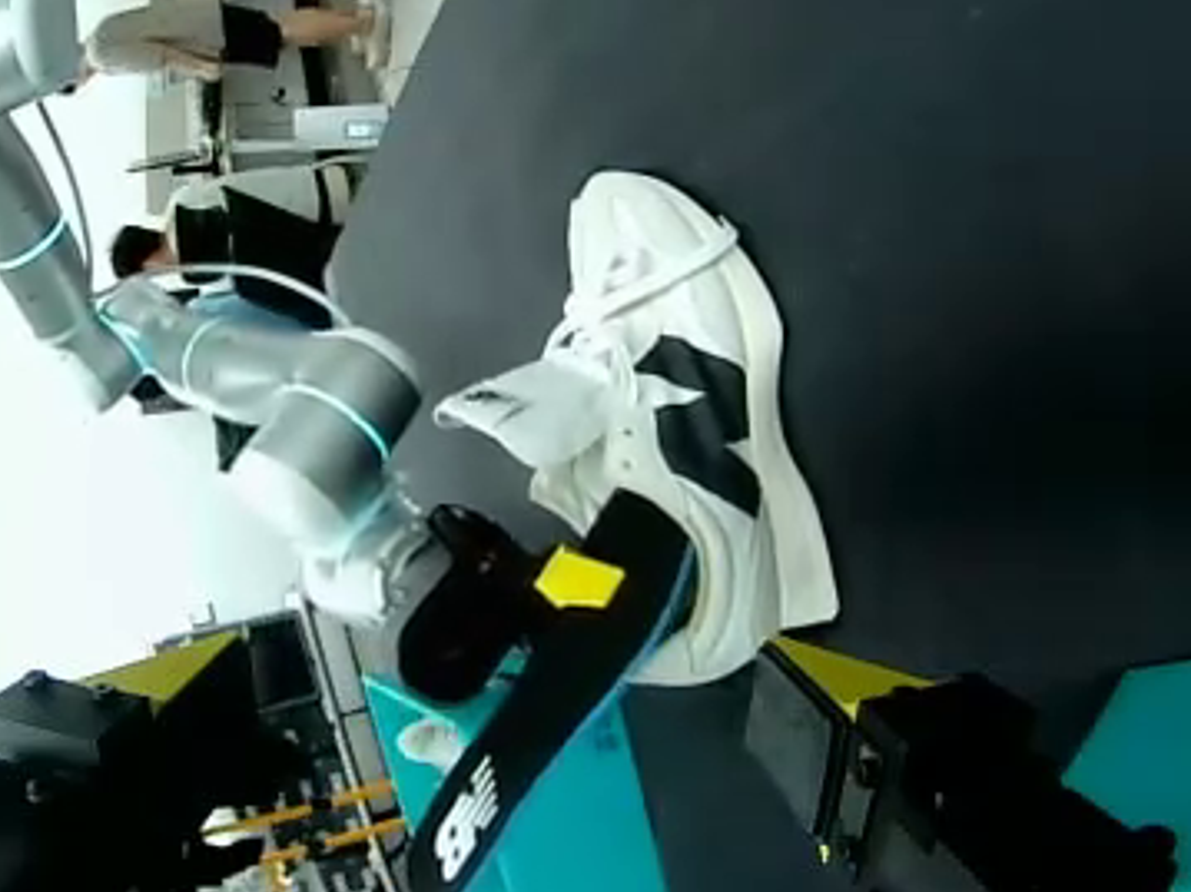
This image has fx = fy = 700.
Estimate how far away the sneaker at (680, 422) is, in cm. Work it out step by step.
Real span ≈ 14.5 cm
Edge pixels: (562, 515), (782, 344)
Apparent span = √((782 - 562)² + (515 - 344)²) = 279 px
Distance = focal length × real span / apparent span = 700 × 14.5 / 279 = 36.4 cm
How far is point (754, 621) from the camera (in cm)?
31.3
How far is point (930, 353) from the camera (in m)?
0.269
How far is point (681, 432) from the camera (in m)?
0.326
